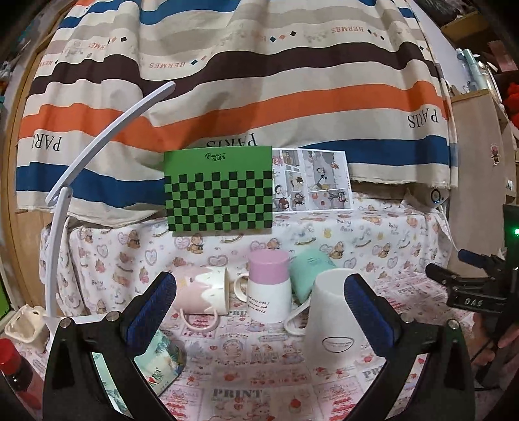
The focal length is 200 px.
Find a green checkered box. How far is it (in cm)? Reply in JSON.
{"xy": [219, 191], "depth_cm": 30.5}
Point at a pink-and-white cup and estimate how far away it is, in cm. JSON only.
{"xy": [268, 287], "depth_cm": 28.3}
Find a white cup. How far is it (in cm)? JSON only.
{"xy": [334, 321], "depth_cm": 17.5}
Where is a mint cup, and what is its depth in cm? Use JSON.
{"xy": [308, 269], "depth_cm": 31.3}
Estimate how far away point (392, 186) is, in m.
0.52
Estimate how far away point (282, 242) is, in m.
0.35
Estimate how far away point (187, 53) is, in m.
0.33
